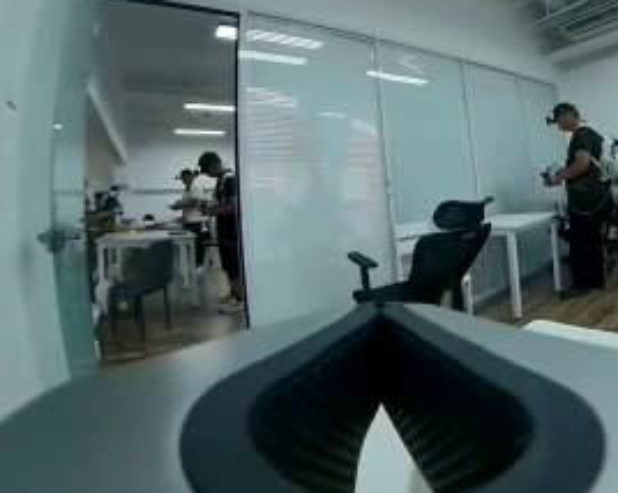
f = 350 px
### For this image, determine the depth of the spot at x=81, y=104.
~164.1 centimetres

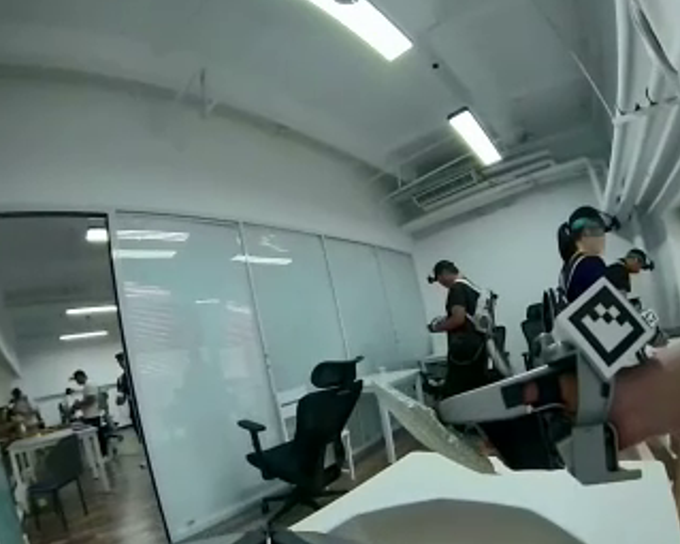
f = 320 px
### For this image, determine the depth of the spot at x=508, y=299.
~437.7 centimetres

